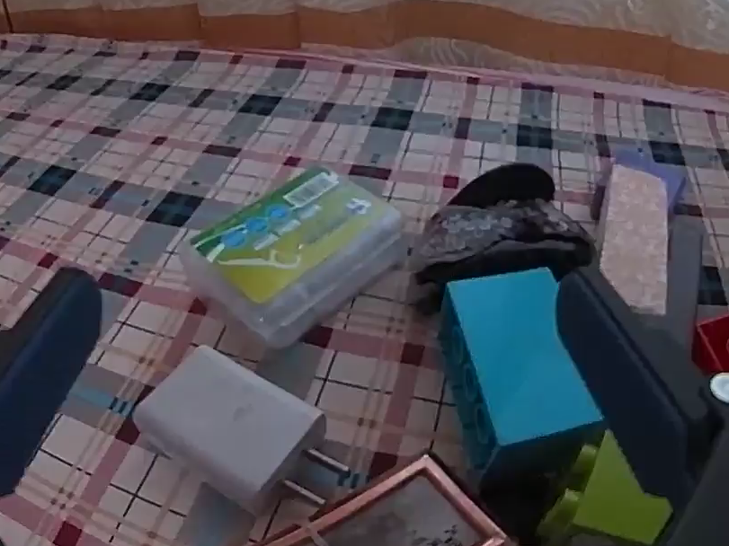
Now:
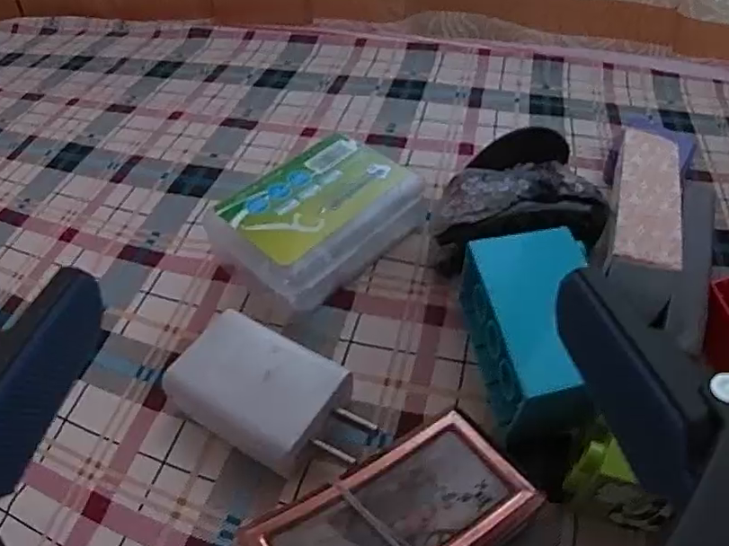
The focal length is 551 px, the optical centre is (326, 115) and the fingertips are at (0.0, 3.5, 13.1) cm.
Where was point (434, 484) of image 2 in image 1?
[404, 529]
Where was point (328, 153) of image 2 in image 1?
[309, 186]
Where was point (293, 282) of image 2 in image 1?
[268, 320]
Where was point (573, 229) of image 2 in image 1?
[555, 269]
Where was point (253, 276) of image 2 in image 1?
[228, 311]
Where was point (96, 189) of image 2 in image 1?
[77, 214]
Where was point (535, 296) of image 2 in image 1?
[513, 338]
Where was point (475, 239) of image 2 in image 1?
[454, 279]
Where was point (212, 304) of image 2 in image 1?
[188, 337]
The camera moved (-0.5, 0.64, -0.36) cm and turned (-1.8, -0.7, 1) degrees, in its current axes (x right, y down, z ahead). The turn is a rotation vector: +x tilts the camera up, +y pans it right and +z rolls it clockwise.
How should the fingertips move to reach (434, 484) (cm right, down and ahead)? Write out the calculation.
In image 1: (404, 529)
Lens distortion: too large to triangulate
Depth ≈ 12.0 cm
Right of the camera ≈ 2.9 cm
Down from the camera ≈ 9.8 cm
From the fingertips = (right, down, depth) − fingertips = (2.9, 9.8, 12.0) − (0.0, 3.5, 13.1) = (2.9, 6.3, -1.1) cm
Would closing now pinch that exact spot? no
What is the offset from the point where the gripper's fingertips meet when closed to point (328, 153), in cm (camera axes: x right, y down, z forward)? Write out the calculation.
In image 1: (309, 186)
Lens distortion: small
Corrected for the turn = (309, 186) rotated by (1.8, 0.7, -1) degrees = (317, 169)
Parallax in y = 169 − 153 = 16 px
Pixels from centre = 169 − 115 = 54 px
Depth = (focal length × move down − pixels from centre × move ahead) / parallax = (551 × 0.64 − 54 × (-0.36)) / 16 = (352.64 − (-19.44)) / 16 = 372.08 / 16 = 23.3 cm
Right of the camera = (x − centre x) × depth / focal length = (328 − 326) × 23.3 / 551 = 0.1 cm
Down from the camera = (y − centre y) × depth / focal length = (153 − 115) × 23.3 / 551 = 1.6 cm
From the fingertips = (right, down, depth) − fingertips = (0.1, 1.6, 23.3) − (0.0, 3.5, 13.1) = (0.1, -1.9, 10.2) cm
Would closing now pinch that exact spot? no
